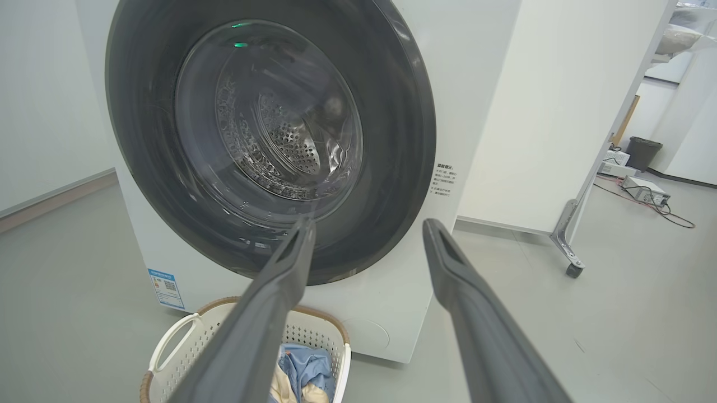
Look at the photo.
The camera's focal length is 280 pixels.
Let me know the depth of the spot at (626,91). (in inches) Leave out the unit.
32.0
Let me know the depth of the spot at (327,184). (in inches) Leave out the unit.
16.9
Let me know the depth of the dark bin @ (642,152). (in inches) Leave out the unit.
94.4
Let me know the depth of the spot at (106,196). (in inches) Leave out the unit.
39.8
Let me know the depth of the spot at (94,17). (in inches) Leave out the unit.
13.0
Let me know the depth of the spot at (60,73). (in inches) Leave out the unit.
30.0
